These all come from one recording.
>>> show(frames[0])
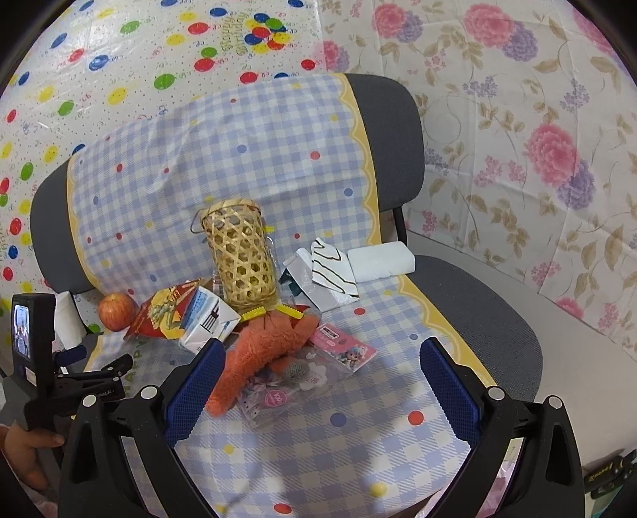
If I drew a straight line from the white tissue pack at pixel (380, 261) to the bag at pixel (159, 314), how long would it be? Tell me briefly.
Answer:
It comes to 338 mm.
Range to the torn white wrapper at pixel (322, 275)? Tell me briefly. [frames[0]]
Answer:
351 mm.
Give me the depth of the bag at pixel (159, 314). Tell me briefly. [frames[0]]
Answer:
Maybe 270 mm.
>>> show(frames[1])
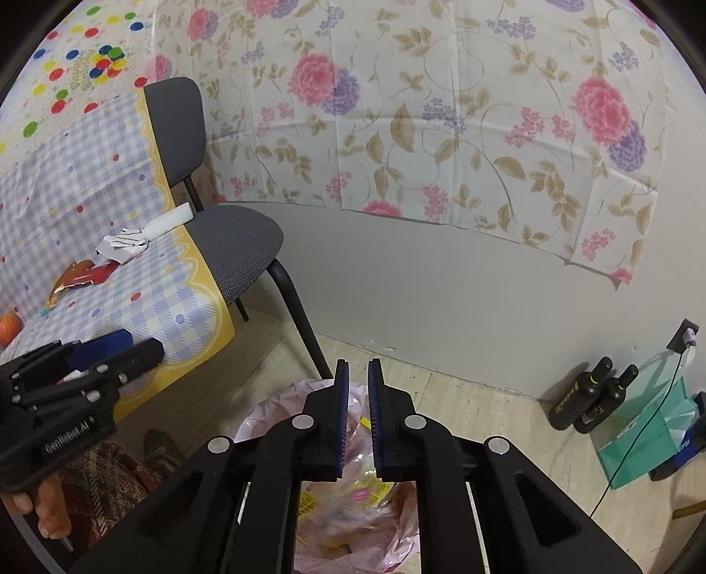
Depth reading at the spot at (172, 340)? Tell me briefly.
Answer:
I'd estimate 223 mm.
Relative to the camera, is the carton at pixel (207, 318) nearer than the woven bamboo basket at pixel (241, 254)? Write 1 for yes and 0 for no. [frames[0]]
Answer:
1
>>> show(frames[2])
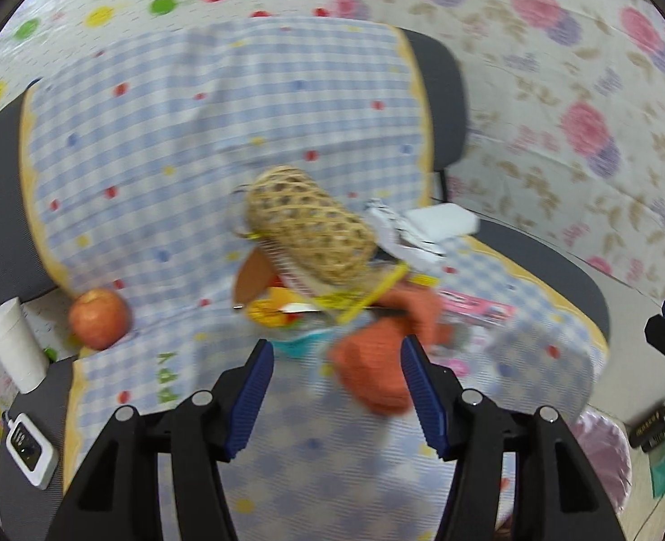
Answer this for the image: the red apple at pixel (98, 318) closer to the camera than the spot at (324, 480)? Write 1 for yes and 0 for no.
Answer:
0
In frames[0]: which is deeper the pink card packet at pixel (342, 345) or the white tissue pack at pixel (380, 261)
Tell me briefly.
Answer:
Farther: the white tissue pack
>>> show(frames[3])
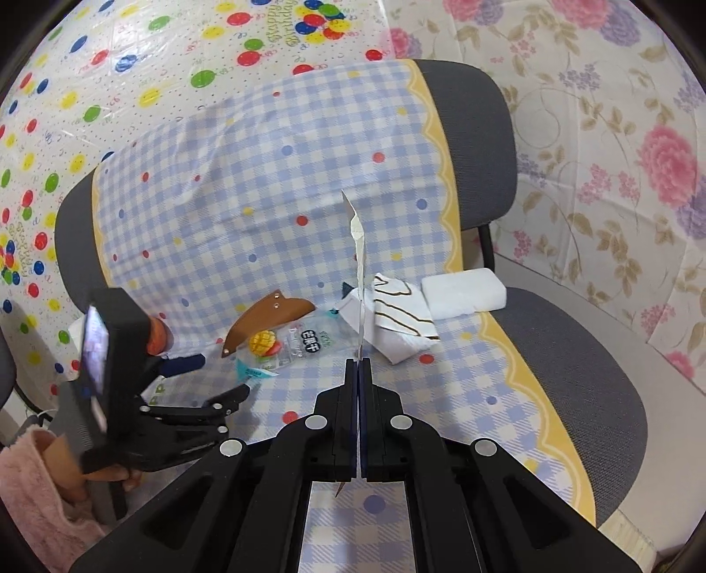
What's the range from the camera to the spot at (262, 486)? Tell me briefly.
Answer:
The depth is 50 mm.
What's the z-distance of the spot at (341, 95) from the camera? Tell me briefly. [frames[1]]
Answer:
Approximately 377 mm.
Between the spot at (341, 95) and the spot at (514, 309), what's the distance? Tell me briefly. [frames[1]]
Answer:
517 mm or so.
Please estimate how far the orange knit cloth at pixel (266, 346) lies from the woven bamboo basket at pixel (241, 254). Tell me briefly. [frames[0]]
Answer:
It comes to 126 mm.
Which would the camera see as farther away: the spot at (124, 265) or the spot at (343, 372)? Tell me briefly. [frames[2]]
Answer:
It would be the spot at (124, 265).
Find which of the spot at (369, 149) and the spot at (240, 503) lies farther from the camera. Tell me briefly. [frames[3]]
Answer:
I think the spot at (369, 149).
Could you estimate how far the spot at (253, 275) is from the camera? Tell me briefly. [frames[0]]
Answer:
It's roughly 295 mm from the lens.
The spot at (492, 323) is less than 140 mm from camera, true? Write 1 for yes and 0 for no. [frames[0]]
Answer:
0
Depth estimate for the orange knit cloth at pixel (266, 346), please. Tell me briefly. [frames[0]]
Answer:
227 mm.
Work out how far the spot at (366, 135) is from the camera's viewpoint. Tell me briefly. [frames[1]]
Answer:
Estimated at 410 mm.
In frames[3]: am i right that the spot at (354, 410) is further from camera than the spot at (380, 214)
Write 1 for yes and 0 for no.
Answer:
0
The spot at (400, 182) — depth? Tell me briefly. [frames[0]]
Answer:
Roughly 403 mm from the viewpoint.
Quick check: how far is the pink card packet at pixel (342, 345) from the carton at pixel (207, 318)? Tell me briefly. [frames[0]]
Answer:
roughly 146 mm
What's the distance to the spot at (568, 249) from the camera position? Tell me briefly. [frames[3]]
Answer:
Close to 360 mm.
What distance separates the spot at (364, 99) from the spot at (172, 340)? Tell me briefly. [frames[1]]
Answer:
approx 451 mm
